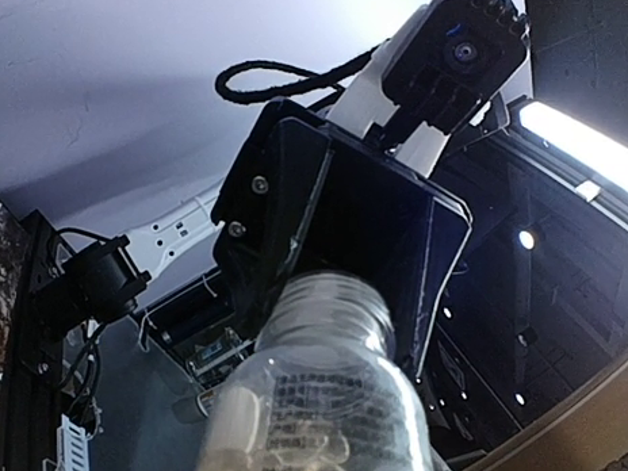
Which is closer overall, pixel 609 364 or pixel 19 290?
pixel 19 290

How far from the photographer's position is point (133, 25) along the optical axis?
0.560 metres

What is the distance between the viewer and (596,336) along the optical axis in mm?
3547

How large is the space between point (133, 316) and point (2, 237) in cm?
34.6

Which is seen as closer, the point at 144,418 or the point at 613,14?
the point at 144,418

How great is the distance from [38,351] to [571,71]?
368.2 cm

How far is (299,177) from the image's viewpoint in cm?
15.0

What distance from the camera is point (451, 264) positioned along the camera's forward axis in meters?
0.160

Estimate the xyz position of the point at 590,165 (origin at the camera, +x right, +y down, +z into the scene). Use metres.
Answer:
(0.404, -0.104, 0.592)

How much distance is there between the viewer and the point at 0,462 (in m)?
0.300

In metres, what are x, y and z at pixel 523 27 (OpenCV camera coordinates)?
(0.069, -0.069, 0.133)

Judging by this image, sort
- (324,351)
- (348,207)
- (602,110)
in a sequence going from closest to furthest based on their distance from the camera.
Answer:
(324,351)
(348,207)
(602,110)

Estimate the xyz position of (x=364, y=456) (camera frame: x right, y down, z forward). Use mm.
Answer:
(9, 36, 70)

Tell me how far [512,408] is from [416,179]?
593.9 cm

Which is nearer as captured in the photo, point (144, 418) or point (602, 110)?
point (144, 418)

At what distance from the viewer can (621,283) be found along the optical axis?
297.1 cm

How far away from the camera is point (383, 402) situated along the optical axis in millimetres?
81

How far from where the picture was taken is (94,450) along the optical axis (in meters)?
0.449

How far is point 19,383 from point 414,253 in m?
0.427

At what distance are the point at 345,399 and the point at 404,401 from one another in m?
0.014

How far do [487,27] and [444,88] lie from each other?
0.090ft

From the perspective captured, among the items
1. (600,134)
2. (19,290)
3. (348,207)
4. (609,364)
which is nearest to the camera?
(348,207)

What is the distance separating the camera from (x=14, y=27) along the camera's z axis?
488mm
